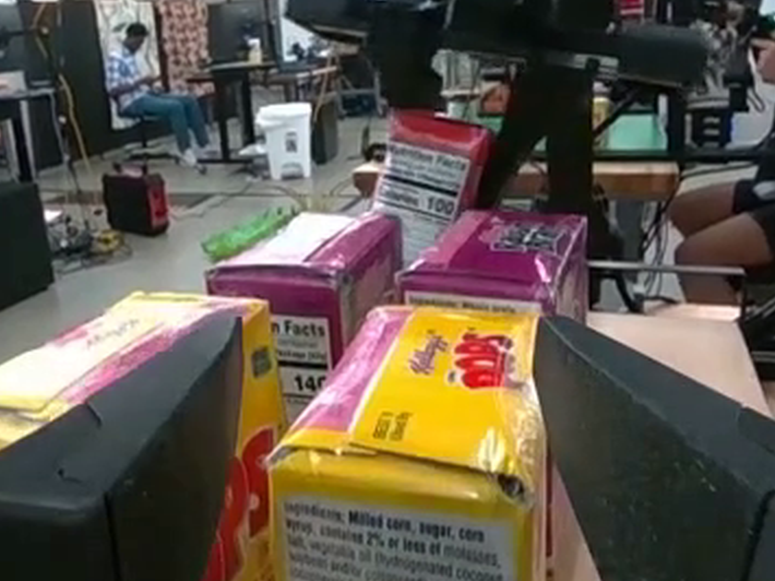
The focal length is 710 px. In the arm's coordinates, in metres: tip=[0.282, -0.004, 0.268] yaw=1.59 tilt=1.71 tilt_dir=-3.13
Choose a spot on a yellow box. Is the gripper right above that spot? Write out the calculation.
Yellow box: pixel (409, 507)
Where the gripper would land: (403, 446)
Error right in the image ≈ 0.000 m
Error up in the image ≈ -0.006 m
Image right, in the arm's axes = (cos(yaw), sin(yaw)) = (cos(1.59), sin(1.59)) = (-0.019, 1.000)
Image up, in the arm's axes = (-sin(yaw), cos(yaw)) = (-1.000, -0.019)
Move = error right * image right + error up * image up = 0.000 * (-0.019, 1.000) + (-0.006) * (-1.000, -0.019) = (0.006, 0.000) m
Goal = tip + move = (0.282, -0.004) + (0.006, 0.000) = (0.288, -0.004) m
Length of the move = sqrt(0.006^2 + 0.000^2) = 0.006 m
Lined up (within 0.02 m)? 0.006 < 0.02, so yes
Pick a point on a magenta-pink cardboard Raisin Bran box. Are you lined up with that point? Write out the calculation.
Magenta-pink cardboard Raisin Bran box: pixel (322, 271)
Where the gripper would land: (403, 446)
Error right in the image ≈ -0.017 m
Error up in the image ≈ 0.118 m
Image right, in the arm's axes = (cos(yaw), sin(yaw)) = (cos(1.59), sin(1.59)) = (-0.019, 1.000)
Image up, in the arm's axes = (-sin(yaw), cos(yaw)) = (-1.000, -0.019)
Move = error right * image right + error up * image up = -0.017 * (-0.019, 1.000) + 0.118 * (-1.000, -0.019) = (-0.118, -0.019) m
Goal = tip + move = (0.282, -0.004) + (-0.118, -0.019) = (0.164, -0.023) m
Length of the move = sqrt((-0.118)^2 + (-0.019)^2) = 0.120 m
Lined up (within 0.02 m)? 0.120 >= 0.02, so no
